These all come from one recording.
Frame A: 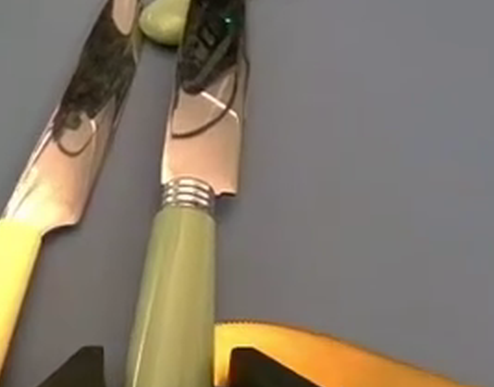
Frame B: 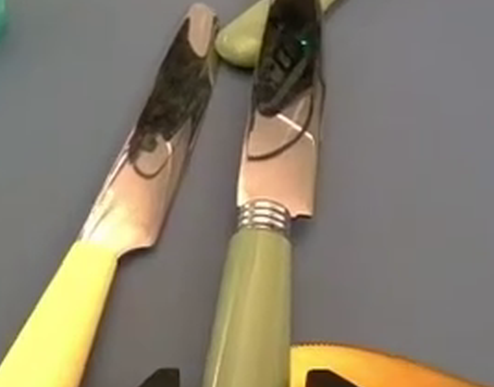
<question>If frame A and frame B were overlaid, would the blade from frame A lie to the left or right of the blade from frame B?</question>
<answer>left</answer>
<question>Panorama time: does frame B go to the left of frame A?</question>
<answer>yes</answer>
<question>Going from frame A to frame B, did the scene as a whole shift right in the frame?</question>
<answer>yes</answer>
